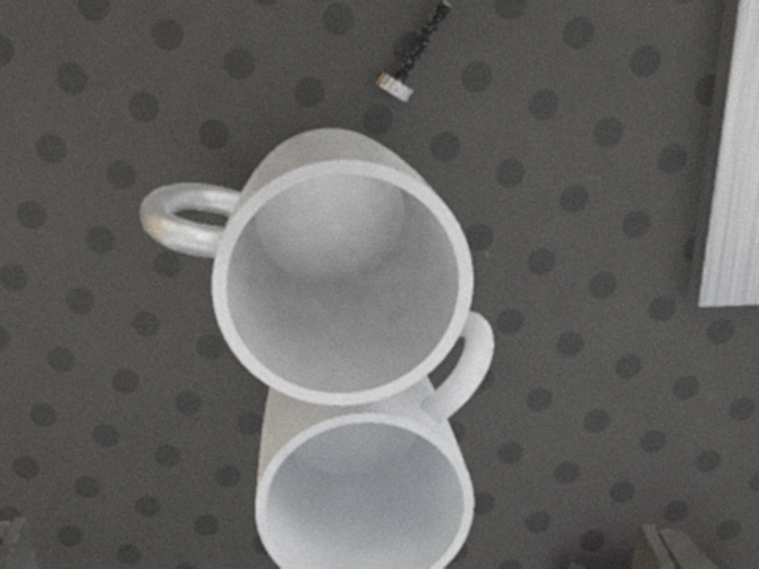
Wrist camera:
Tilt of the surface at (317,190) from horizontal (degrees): 0
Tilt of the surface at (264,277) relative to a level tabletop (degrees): 85
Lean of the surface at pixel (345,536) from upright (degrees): 1
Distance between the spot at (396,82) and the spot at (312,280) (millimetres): 89
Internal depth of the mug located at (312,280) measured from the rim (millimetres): 92
